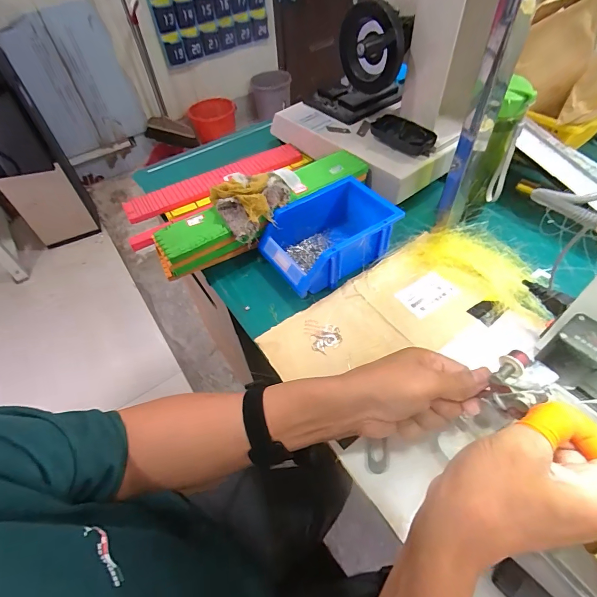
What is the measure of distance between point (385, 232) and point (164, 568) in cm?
44.5

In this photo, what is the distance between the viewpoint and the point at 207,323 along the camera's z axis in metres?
1.365

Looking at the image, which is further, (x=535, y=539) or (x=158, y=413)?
(x=158, y=413)

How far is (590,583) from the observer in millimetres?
271

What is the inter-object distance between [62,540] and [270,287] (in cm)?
36.7

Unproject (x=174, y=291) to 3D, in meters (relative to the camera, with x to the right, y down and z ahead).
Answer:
(-0.547, -0.031, 1.548)

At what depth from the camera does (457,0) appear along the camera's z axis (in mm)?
452

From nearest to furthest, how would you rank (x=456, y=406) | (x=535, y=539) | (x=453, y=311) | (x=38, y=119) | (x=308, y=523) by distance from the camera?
(x=535, y=539) < (x=456, y=406) < (x=453, y=311) < (x=308, y=523) < (x=38, y=119)

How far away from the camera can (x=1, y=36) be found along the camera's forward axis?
1.537 meters

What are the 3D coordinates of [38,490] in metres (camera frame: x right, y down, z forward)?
(-0.185, 0.136, 0.248)

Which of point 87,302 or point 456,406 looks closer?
point 456,406

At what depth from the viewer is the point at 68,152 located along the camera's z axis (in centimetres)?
216.7

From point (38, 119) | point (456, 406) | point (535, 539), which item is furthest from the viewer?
point (38, 119)

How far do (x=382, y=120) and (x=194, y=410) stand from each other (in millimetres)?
568

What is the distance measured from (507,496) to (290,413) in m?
0.171

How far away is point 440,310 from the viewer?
0.484m

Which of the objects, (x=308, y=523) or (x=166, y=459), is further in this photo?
(x=308, y=523)

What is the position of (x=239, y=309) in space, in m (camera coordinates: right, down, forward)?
(-0.085, 0.015, 0.508)

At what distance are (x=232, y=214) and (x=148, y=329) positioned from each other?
1324mm

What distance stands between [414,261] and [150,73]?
252.4cm

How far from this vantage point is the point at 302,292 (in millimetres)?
477

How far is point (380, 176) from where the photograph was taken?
584 millimetres

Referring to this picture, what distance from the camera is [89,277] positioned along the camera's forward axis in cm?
170.4
